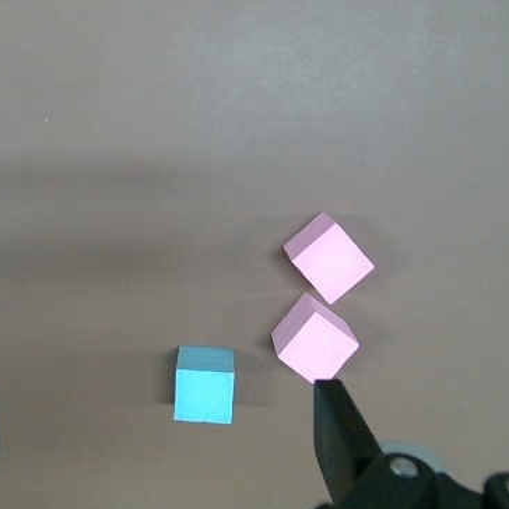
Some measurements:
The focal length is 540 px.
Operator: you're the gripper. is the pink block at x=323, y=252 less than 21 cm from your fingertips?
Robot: no
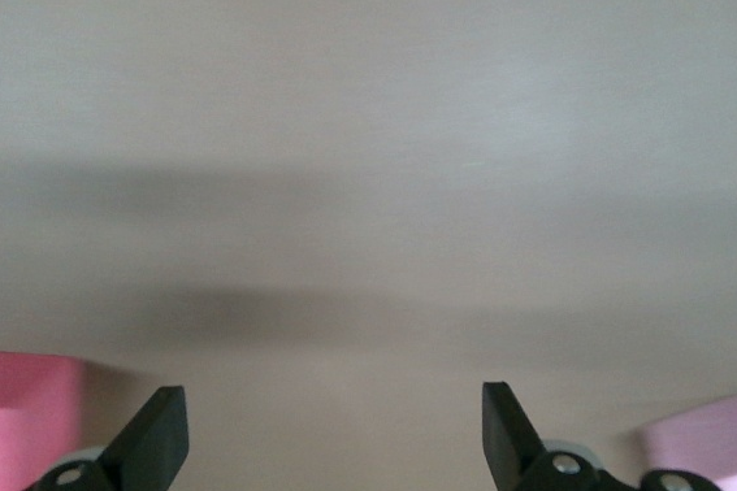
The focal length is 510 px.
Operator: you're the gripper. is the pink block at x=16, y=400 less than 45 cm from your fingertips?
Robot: yes
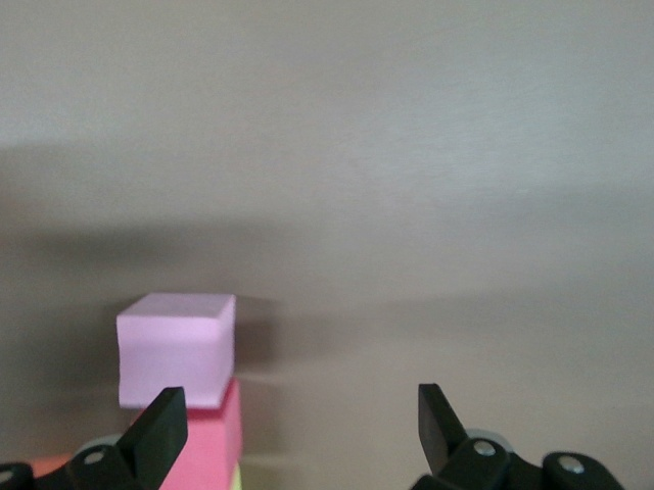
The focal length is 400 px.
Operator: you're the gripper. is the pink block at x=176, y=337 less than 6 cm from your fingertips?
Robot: no
